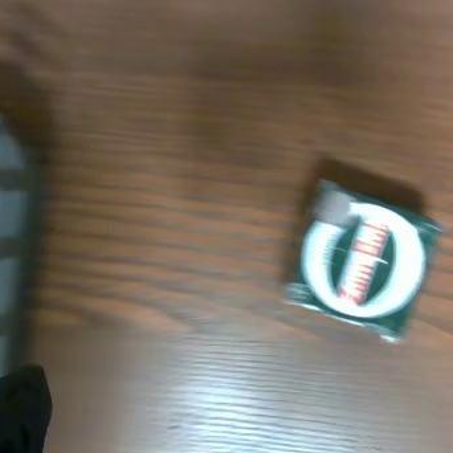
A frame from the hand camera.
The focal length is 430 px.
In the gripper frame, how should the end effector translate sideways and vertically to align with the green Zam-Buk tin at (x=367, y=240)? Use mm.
Right by 56 millimetres / down by 21 millimetres
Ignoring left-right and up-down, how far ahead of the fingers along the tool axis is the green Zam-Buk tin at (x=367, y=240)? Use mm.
About 119 millimetres
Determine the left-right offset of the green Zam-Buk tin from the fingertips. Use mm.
Right by 56 millimetres
